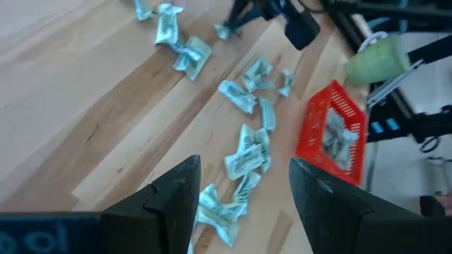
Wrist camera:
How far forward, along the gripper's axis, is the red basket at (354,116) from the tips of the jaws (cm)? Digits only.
32.2
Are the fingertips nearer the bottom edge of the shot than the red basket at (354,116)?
yes
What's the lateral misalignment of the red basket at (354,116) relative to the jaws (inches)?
right: 9.1
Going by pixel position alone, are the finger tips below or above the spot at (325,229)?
above
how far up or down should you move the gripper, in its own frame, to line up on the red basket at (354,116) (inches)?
down: 2.8
